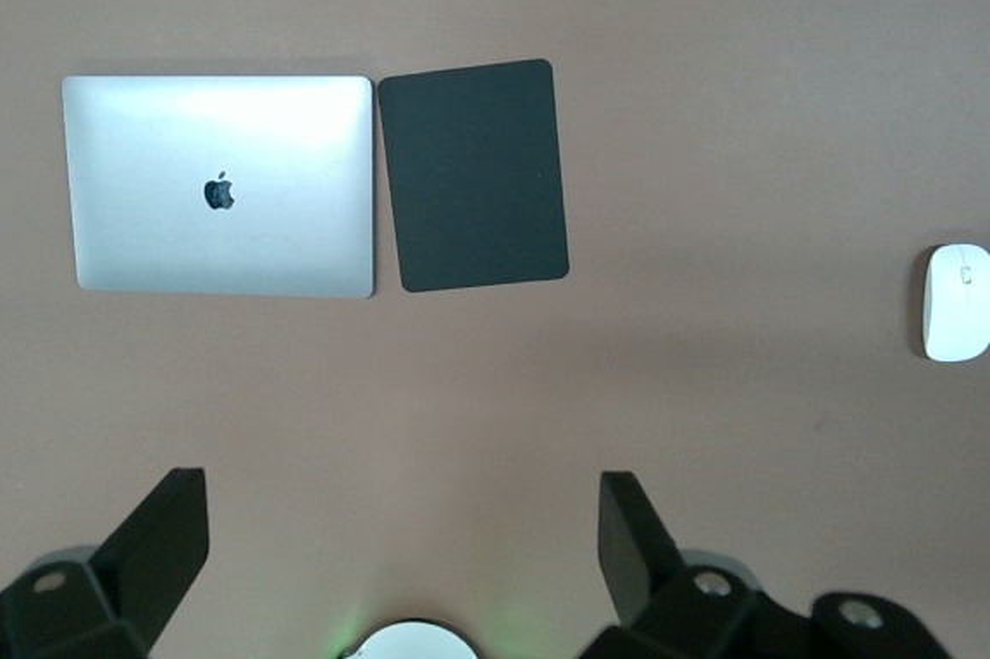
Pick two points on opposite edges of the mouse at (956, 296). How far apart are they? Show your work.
Actual size ≈ 10.9 cm
Opposite edges: (956, 245), (956, 360)
Size in pixels = 360 − 245 = 115 px
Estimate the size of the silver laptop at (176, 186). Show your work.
Actual size ≈ 30.1 cm
Opposite edges: (71, 186), (371, 186)
Size in pixels = 371 − 71 = 300 px
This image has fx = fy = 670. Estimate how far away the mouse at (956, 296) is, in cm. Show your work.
Depth = focal length × actual size ÷ size in pixels = 670 × 10.9 ÷ 115 = 63.5 cm
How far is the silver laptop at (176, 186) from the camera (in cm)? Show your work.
Depth = focal length × actual size ÷ size in pixels = 670 × 30.1 ÷ 300 = 67.2 cm
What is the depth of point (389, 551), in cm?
70.4
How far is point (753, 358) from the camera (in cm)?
65.0
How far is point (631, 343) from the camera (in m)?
0.654
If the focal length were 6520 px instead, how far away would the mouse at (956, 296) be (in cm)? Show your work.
Depth = focal length × actual size ÷ size in pixels = 6520 × 10.9 ÷ 115 = 618.0 cm
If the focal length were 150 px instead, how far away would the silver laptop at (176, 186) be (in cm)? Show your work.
Depth = focal length × actual size ÷ size in pixels = 150 × 30.1 ÷ 300 = 15.1 cm
